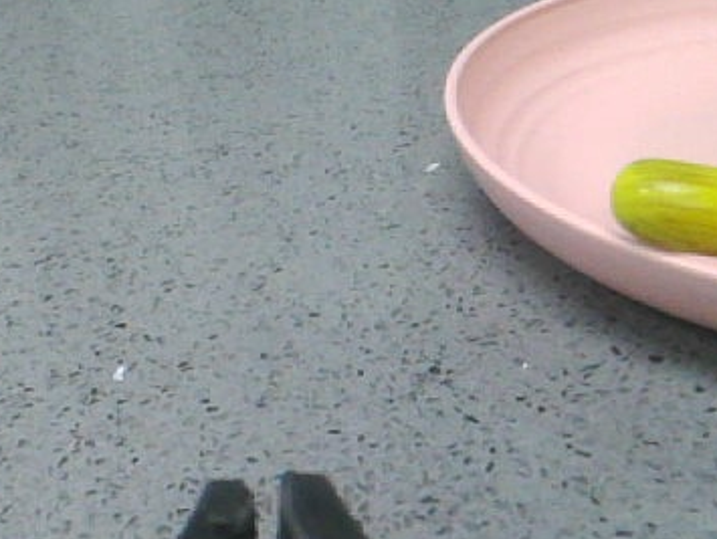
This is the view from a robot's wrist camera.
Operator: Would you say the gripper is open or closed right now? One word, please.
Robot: Closed
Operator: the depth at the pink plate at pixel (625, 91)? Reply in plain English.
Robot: From where the picture was taken, the pink plate at pixel (625, 91) is about 32.3 cm away.
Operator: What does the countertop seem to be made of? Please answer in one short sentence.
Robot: It looks like speckled grey stone or a similar composite.
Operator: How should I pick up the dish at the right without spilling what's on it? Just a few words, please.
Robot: Hold the rim and keep it level.
